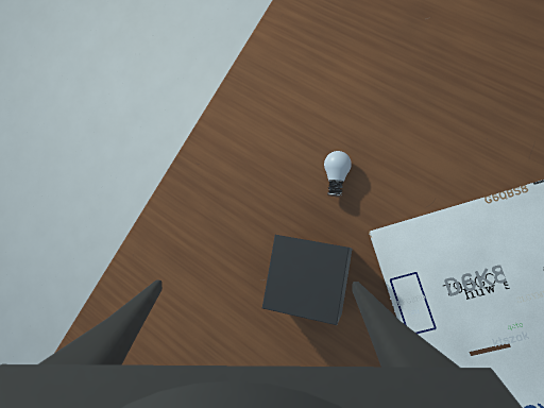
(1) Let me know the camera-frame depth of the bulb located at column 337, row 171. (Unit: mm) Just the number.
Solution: 307
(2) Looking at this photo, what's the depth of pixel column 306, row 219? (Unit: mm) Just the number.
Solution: 327
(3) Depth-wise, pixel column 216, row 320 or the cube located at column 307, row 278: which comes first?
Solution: cube located at column 307, row 278
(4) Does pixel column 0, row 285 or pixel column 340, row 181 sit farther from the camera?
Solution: pixel column 0, row 285
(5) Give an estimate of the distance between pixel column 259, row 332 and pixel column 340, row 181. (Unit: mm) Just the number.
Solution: 138
